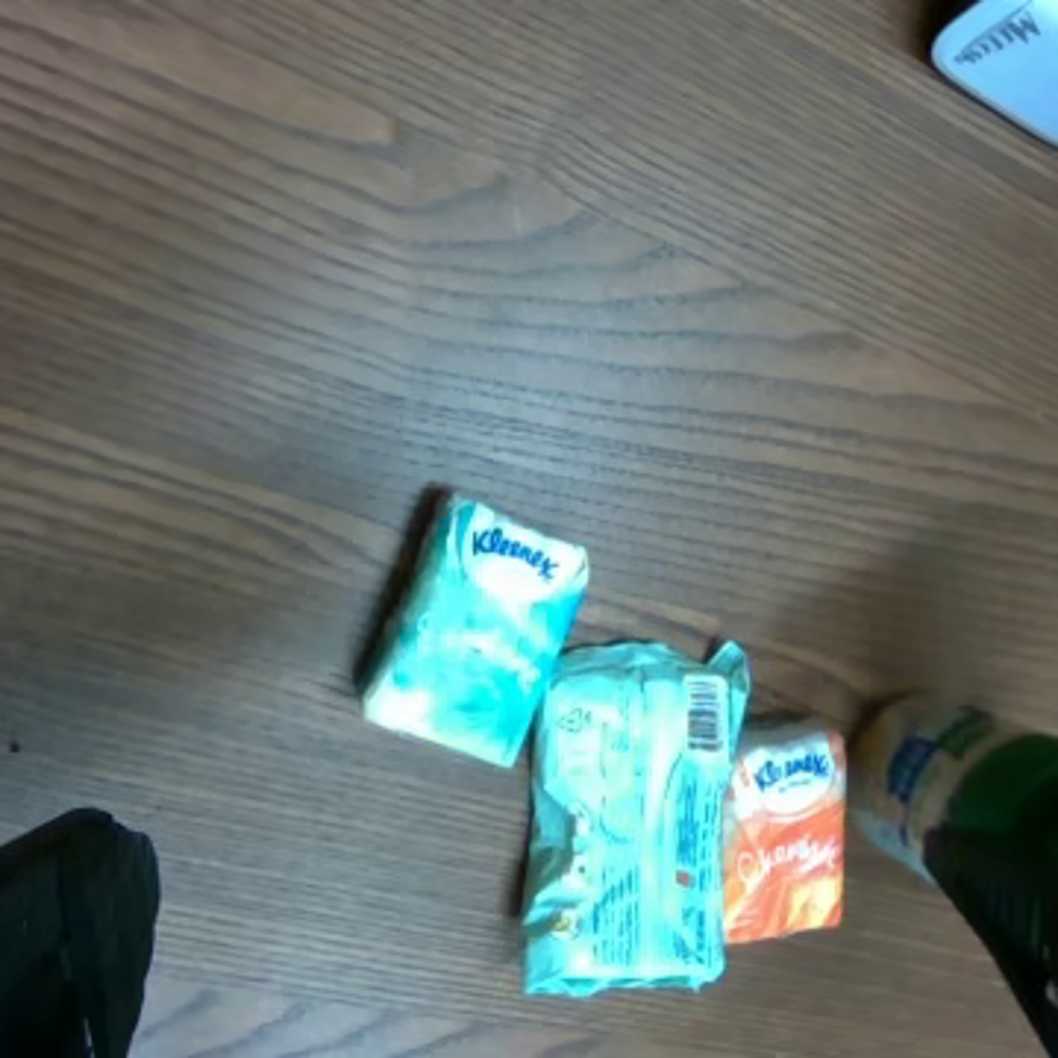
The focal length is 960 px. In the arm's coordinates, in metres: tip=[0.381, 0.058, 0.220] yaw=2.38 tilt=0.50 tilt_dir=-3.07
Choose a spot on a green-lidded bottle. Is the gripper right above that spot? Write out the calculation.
Green-lidded bottle: at (950, 768)
Going straight down, the gripper lands at: (346, 568)
Error right in the picture ≈ 0.196 m
Error up in the picture ≈ -0.070 m
Picture right, in the arm's axes = (cos(yaw), sin(yaw)) = (cos(2.38), sin(2.38)) = (-0.724, 0.690)
Picture up, in the arm's axes = (-sin(yaw), cos(yaw)) = (-0.690, -0.724)
Move = error right * picture right + error up * picture up = 0.196 * (-0.724, 0.690) + (-0.070) * (-0.690, -0.724) = (-0.094, 0.186) m
Goal = tip + move = (0.381, 0.058) + (-0.094, 0.186) = (0.287, 0.244) m
Length of the move = sqrt((-0.094)^2 + 0.186^2) = 0.208 m
Lined up (within 0.02 m)? 0.208 >= 0.02, so no
